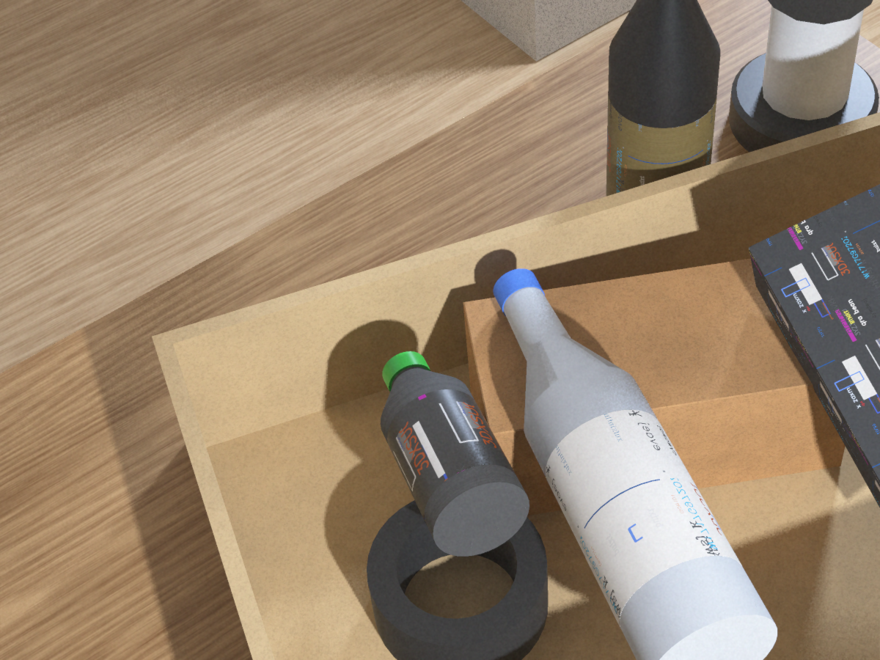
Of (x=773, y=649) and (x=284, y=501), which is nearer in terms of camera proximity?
(x=773, y=649)

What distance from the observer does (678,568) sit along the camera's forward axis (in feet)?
2.81

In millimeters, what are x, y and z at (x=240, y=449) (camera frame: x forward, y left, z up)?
(1127, 141, -85)

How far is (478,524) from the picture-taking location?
37.32 inches

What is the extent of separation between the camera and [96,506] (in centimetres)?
110.8

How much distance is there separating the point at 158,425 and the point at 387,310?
19.6cm

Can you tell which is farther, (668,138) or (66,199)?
(66,199)

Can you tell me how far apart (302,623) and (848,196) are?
506mm

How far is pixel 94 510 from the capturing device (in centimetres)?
110.6

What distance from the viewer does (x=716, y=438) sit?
3.405ft

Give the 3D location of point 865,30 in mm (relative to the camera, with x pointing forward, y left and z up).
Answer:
(2569, -687, 483)

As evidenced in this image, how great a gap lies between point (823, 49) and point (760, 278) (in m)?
0.28

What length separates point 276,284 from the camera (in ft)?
4.04

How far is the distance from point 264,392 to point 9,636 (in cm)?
23.4

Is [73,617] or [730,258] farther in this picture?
[730,258]

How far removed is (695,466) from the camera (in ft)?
3.47

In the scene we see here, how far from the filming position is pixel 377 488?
3.603 feet
